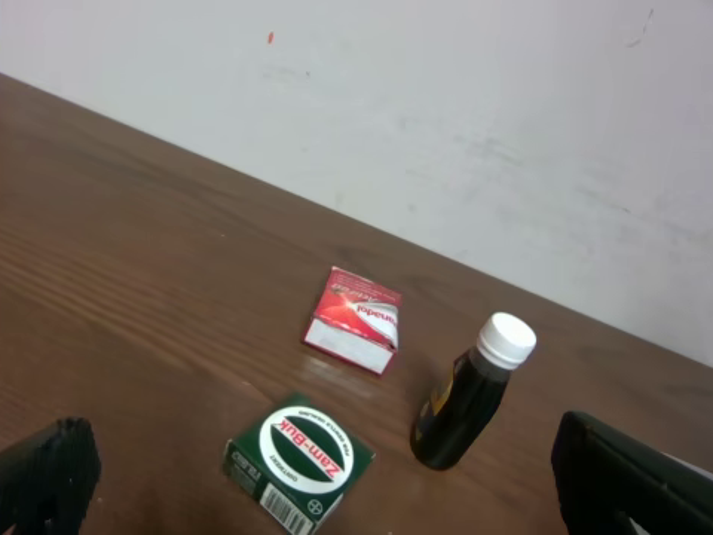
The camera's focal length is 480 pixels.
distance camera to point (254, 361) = 34.3cm.
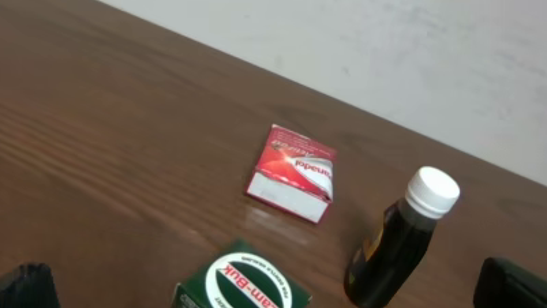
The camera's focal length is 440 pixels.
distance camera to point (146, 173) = 36.4cm.
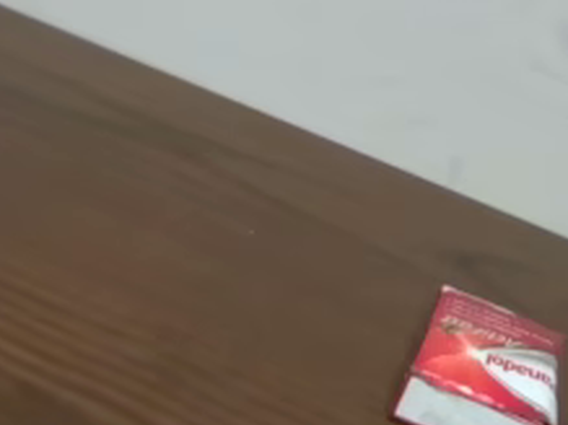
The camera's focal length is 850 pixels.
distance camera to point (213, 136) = 58.6cm.
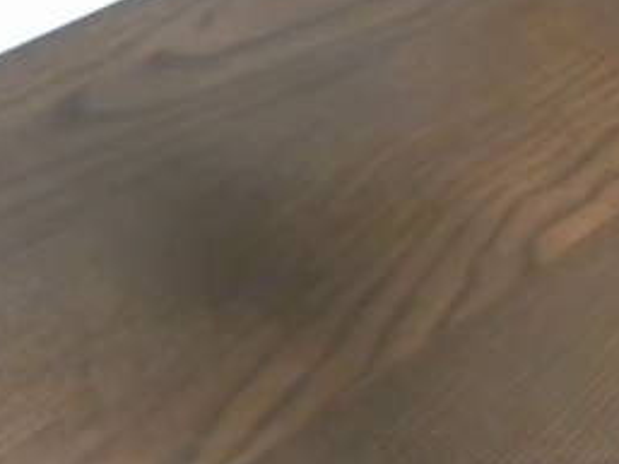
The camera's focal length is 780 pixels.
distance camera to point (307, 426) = 42.0cm.
